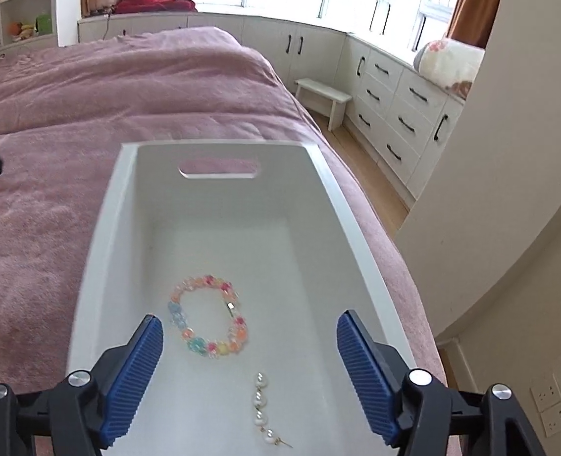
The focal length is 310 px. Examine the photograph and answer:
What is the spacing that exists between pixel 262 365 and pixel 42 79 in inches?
32.90

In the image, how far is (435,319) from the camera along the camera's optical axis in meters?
0.822

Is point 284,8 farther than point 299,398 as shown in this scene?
Yes

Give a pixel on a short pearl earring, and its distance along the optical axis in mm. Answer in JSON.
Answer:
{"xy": [260, 418], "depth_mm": 199}

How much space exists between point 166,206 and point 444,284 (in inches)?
31.62

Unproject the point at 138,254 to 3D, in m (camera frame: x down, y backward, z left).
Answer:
(0.023, -0.247, 0.125)

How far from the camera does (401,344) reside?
0.508ft

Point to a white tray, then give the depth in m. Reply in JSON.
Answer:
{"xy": [105, 249], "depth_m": 0.164}

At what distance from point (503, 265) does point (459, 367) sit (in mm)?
439

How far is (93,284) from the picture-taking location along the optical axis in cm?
14.6

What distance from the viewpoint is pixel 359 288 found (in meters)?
0.187

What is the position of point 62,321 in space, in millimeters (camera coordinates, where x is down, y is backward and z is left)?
(81, -206, 189)

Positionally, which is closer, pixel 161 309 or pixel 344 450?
pixel 344 450

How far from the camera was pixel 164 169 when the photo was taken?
0.270 m

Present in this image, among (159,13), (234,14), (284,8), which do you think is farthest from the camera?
(284,8)

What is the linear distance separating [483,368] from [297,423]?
0.862 metres

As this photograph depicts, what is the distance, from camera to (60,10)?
3.169 ft

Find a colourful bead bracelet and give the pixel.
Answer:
[207,321]

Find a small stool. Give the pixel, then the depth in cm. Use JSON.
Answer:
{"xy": [323, 98], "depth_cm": 184.0}

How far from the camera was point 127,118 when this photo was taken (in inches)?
18.82

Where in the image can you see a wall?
[523, 155]

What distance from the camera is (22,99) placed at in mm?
476
